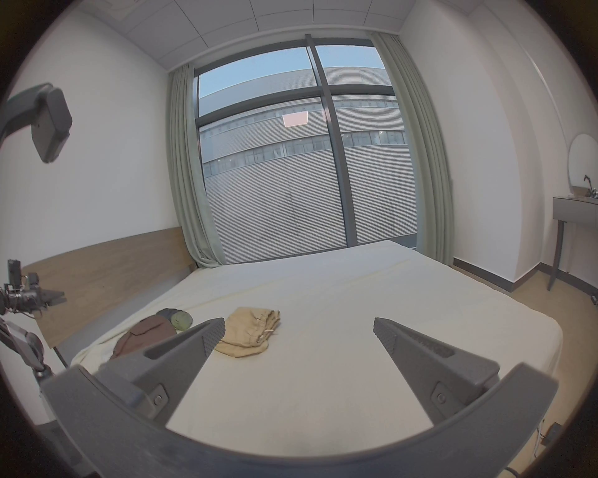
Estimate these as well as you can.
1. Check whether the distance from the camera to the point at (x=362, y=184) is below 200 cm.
Yes
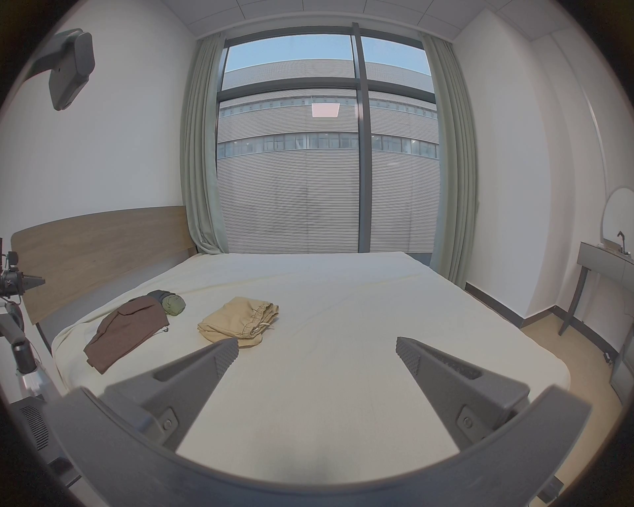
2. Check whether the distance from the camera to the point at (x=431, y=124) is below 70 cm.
No
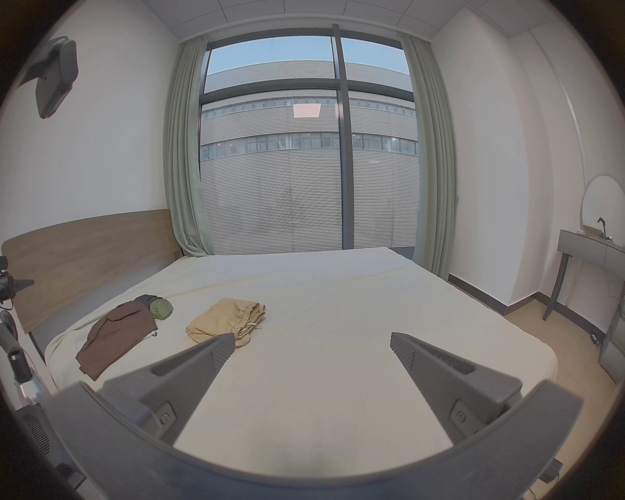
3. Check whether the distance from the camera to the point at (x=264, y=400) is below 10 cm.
No
